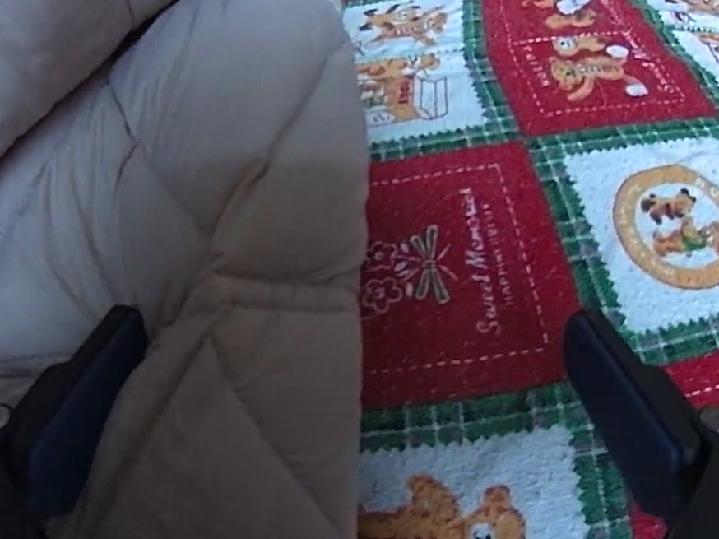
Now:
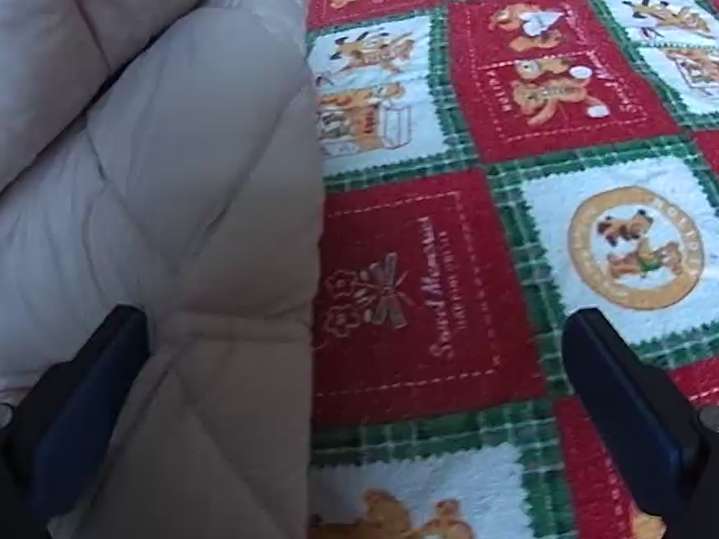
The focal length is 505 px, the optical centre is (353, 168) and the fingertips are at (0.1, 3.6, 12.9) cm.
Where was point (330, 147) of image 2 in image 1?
[365, 115]
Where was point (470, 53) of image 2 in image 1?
[506, 28]
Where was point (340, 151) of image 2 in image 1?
[375, 121]
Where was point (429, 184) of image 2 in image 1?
[469, 156]
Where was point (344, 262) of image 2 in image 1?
[382, 233]
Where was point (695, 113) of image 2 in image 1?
out of view
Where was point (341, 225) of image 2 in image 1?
[379, 195]
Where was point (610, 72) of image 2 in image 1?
[646, 52]
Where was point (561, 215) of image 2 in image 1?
[605, 191]
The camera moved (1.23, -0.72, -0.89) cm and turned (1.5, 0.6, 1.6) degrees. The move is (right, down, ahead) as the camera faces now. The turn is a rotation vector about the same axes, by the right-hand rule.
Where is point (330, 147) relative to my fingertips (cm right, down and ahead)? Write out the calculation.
In image 1: (365, 115)
Lens distortion: small
With the camera's turn undone = (365, 115) rotated by (-1.5, -0.6, -1.6) degrees = (358, 128)
Parallax in x = 358 - 330 = 28 px
Pixels from centre = 358 - 353 = 5 px
Depth = (focal length × move right - pixels from centre × move ahead) / parallax = (505 × 1.23 - 5 × (-0.89)) / 28 = (621.15 - (-4.45)) / 28 = 625.6 / 28 = 22.3 cm
Right of the camera = (x - centre x) × depth / focal length = (330 - 353) × 22.3 / 505 = -1.0 cm
Down from the camera = (y - centre y) × depth / focal length = (147 - 168) × 22.3 / 505 = -0.9 cm
From the fingertips = (right, down, depth) - fingertips = (-1.0, -0.9, 22.3) - (0.1, 3.6, 12.9) = (-1.1, -4.5, 9.4) cm
Is that point where the fingertips would close? no
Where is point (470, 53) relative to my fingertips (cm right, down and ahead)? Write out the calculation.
In image 1: (506, 28)
Lens distortion: too large to triangulate
Depth ≈ 26.2 cm
Right of the camera ≈ 6.3 cm
Down from the camera ≈ -6.1 cm
From the fingertips = (right, down, depth) - fingertips = (6.3, -6.1, 26.2) - (0.1, 3.6, 12.9) = (6.2, -9.7, 13.3) cm
Is that point where the fingertips would close? no
